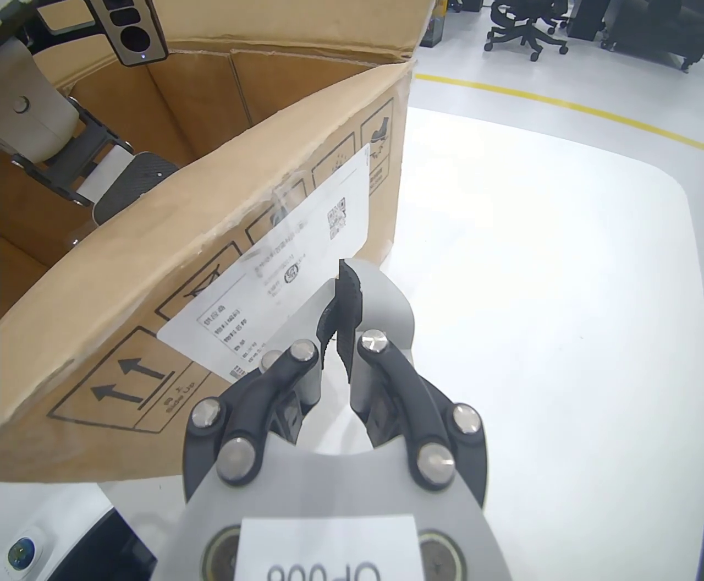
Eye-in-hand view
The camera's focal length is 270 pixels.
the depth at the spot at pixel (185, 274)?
8.6 centimetres, roughly.

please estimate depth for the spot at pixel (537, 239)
About 26.3 centimetres from the camera.

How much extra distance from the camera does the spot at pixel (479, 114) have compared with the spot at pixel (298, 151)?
I'd say 141.1 centimetres.

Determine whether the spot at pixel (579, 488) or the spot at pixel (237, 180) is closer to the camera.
Closer: the spot at pixel (237, 180)

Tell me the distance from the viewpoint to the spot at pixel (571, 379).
Roughly 19.2 centimetres.

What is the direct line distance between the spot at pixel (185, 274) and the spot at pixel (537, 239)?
It comes to 31.1 centimetres.

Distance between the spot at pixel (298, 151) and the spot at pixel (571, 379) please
Straight line: 24.9 centimetres.

